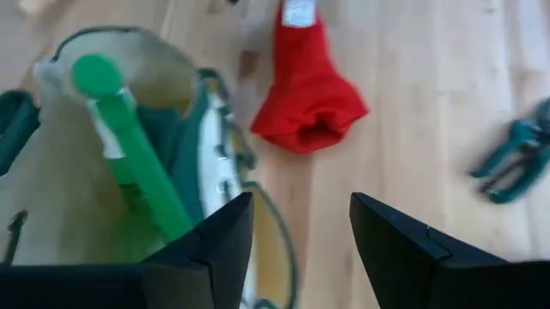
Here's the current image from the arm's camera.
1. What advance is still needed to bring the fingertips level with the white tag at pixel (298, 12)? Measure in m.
0.177 m
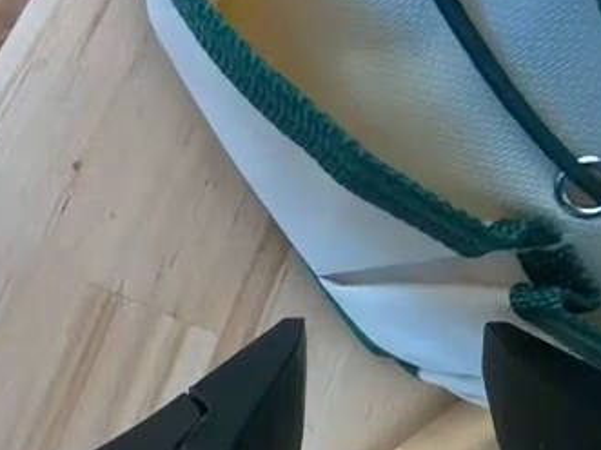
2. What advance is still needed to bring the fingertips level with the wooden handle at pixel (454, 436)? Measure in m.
0.078 m
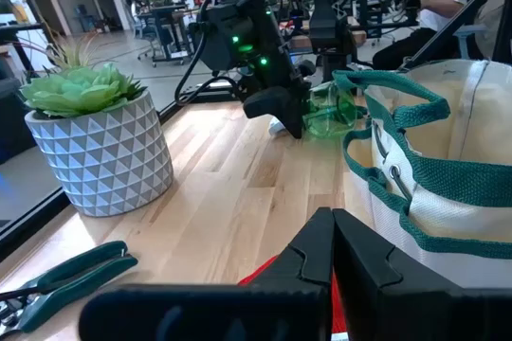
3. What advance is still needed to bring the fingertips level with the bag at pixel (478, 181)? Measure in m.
0.041 m
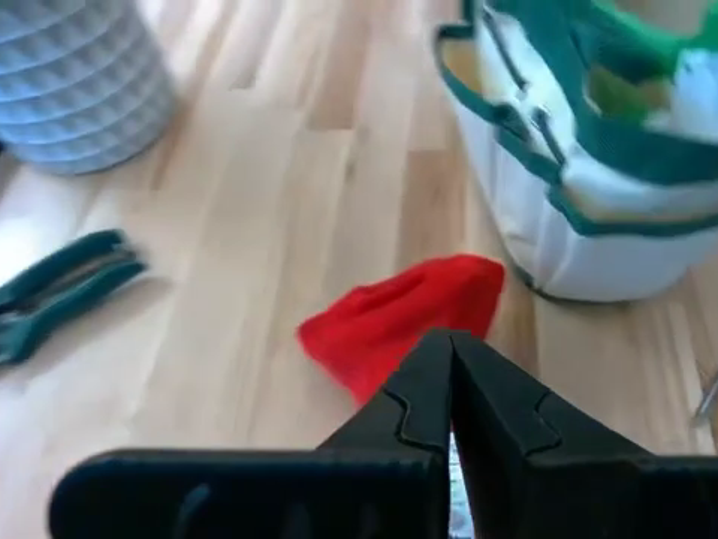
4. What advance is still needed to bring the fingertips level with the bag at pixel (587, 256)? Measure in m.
0.120 m
